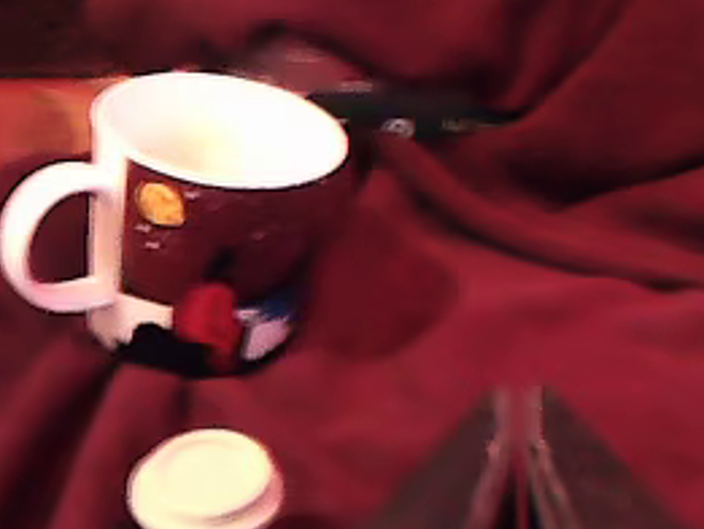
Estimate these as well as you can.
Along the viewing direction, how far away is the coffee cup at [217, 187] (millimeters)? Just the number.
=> 370
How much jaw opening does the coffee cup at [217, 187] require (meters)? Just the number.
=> 0.077
